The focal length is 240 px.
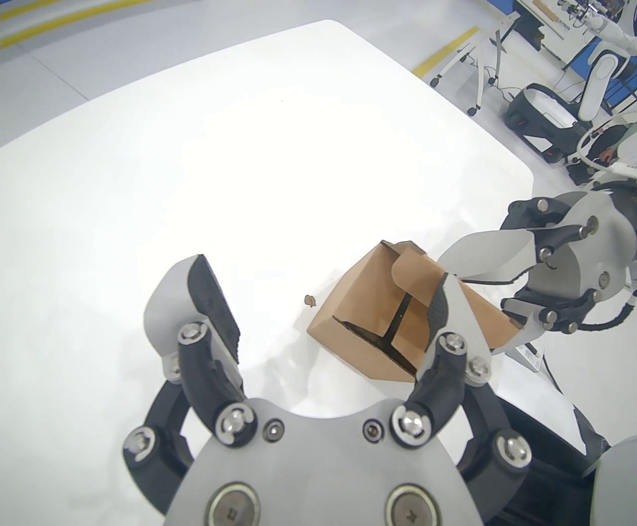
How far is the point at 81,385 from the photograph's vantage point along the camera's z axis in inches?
6.42

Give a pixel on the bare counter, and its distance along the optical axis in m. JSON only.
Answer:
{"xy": [150, 149], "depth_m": 0.253}

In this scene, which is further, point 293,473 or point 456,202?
point 456,202

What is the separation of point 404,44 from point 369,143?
259.2 cm

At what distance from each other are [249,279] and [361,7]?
3.223 meters

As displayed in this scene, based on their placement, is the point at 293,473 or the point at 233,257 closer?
the point at 293,473

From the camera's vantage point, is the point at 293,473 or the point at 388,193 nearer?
the point at 293,473

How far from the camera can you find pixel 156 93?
0.930 ft

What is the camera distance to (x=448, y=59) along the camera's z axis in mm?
2226

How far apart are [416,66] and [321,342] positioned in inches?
101.91

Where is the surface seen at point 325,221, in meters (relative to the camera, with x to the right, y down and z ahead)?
(0.001, -0.050, 0.290)

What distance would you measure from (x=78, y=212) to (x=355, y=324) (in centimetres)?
26.9

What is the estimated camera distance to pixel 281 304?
23.6 cm

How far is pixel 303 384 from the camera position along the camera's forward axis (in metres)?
0.213

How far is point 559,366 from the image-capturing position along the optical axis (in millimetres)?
1158

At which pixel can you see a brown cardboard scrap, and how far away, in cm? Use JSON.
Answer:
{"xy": [309, 300], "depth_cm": 24.6}

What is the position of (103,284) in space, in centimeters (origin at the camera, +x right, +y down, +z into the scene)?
(-18.8, 1.8, 19.2)

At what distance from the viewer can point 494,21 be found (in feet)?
10.798

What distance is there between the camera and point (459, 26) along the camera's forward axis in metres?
2.773
